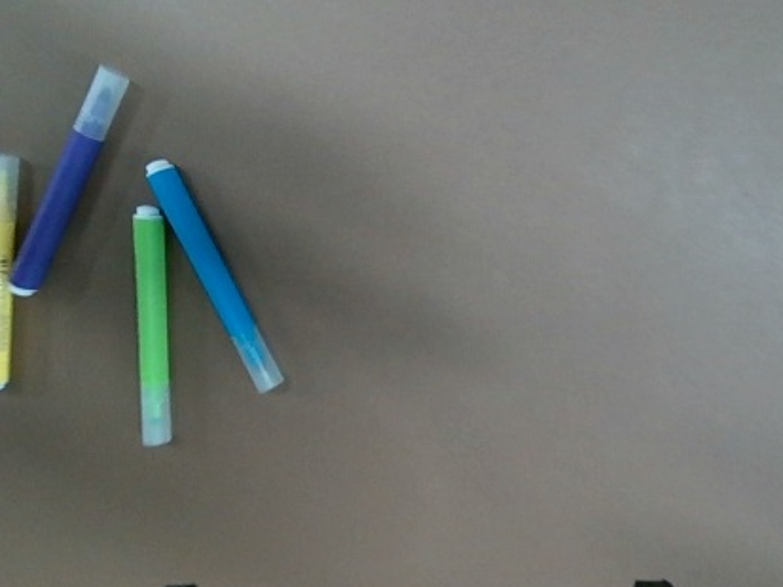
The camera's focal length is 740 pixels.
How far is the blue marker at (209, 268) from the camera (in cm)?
37.7
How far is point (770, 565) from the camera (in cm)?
40.8
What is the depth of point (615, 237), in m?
0.371
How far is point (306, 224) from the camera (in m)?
0.378
